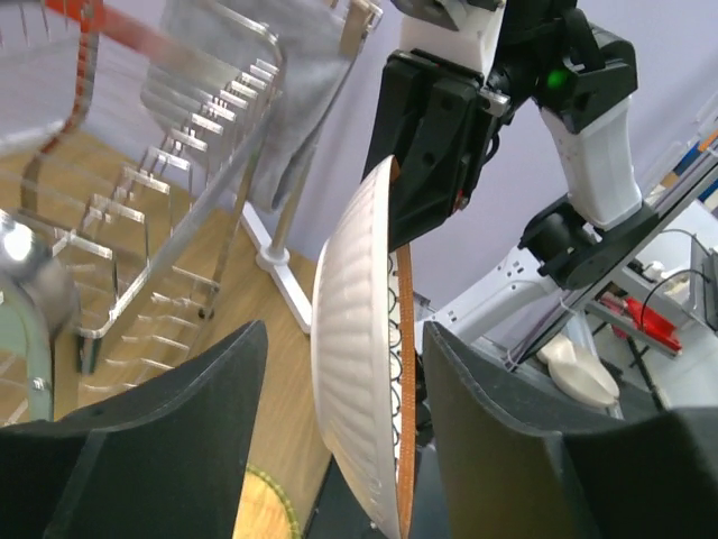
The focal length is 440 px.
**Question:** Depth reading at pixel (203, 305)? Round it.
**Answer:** Pixel (203, 305) sits 66 centimetres from the camera.

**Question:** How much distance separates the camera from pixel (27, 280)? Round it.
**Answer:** Along the camera's viewing axis, pixel (27, 280) is 13 centimetres out.

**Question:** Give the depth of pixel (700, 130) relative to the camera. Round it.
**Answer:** The distance from the camera to pixel (700, 130) comes out to 70 centimetres.

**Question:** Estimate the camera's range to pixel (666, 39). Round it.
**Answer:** The depth of pixel (666, 39) is 64 centimetres.

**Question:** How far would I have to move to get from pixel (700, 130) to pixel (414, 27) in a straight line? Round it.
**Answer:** The distance from pixel (700, 130) to pixel (414, 27) is 69 centimetres.

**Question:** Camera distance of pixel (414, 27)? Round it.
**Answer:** In this image, the depth of pixel (414, 27) is roughly 25 centimetres.

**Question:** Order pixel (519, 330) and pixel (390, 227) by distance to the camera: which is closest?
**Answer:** For pixel (519, 330) versus pixel (390, 227), closer to the camera is pixel (390, 227).

